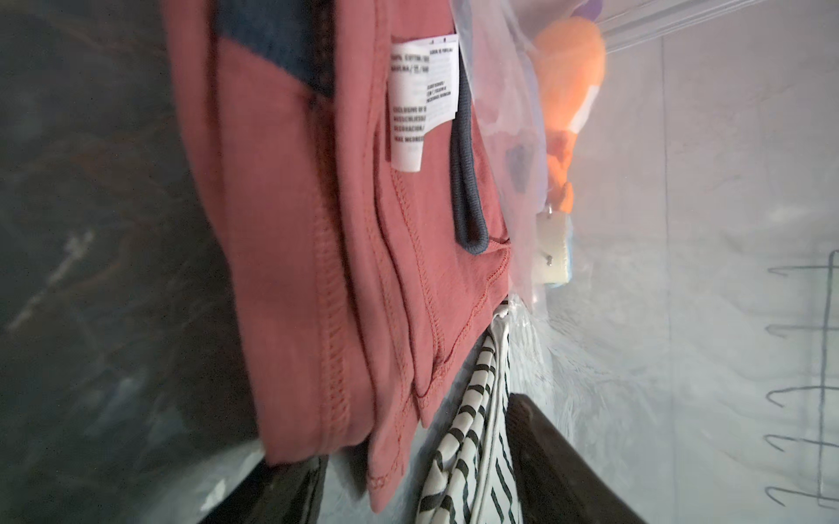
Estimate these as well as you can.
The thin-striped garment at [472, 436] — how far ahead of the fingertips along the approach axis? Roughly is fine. 5 centimeters.
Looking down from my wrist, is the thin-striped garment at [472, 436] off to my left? No.
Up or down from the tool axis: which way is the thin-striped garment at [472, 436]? Down.
